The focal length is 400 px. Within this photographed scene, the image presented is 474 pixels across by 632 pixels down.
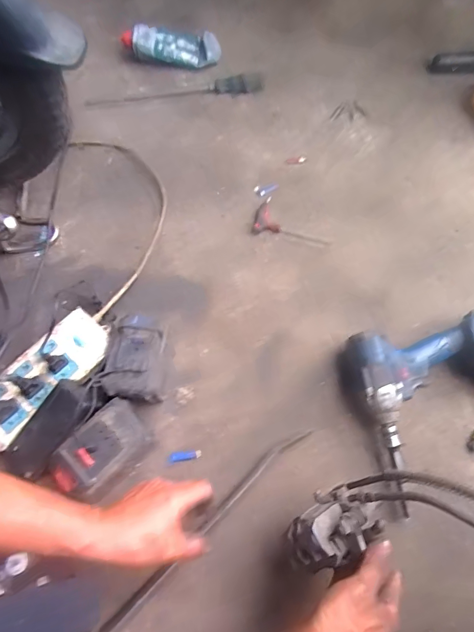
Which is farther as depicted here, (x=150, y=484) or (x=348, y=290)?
(x=348, y=290)

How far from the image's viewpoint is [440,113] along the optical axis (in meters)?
0.760

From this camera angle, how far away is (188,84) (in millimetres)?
838

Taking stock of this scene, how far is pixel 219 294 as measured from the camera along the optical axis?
642 mm

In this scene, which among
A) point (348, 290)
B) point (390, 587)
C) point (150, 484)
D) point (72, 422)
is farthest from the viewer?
point (348, 290)

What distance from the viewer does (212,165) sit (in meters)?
0.750

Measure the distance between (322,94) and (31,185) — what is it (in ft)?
1.870

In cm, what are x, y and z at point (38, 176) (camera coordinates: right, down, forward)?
(-32.1, -22.8, 69.1)

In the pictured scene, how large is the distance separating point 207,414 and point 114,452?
0.430ft

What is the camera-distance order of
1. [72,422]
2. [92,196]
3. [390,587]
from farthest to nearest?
[92,196] > [72,422] > [390,587]

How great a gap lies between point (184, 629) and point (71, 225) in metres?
0.621

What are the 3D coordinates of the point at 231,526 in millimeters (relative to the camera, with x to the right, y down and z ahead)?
(-4, 269, 515)

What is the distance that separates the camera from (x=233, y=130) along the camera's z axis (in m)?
0.779

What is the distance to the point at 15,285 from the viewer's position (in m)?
0.676

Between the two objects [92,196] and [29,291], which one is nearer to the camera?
[29,291]

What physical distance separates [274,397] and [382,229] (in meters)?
0.343

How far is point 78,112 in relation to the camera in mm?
834

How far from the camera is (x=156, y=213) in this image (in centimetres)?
71.1

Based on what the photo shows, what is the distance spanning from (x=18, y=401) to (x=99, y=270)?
226 millimetres

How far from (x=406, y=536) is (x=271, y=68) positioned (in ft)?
2.896

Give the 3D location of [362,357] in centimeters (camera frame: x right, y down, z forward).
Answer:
(17.3, 5.6, 53.6)

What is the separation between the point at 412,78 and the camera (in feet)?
2.619
